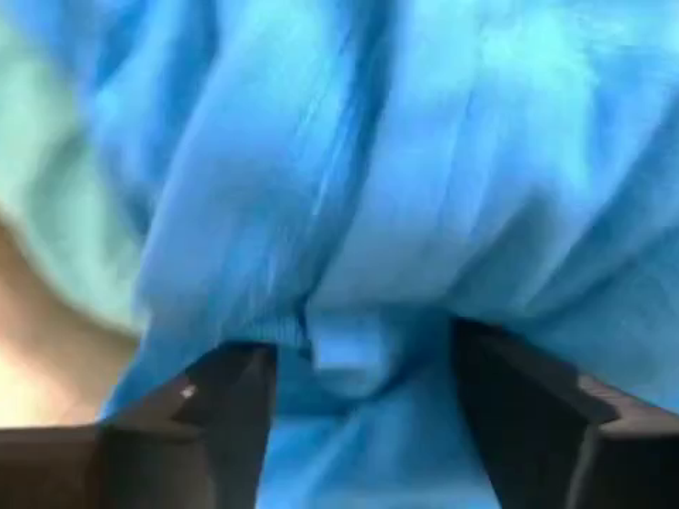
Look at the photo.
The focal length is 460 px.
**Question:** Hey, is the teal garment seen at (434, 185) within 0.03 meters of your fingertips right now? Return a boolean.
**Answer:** False

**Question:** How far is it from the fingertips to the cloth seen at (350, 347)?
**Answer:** 2.4 centimeters

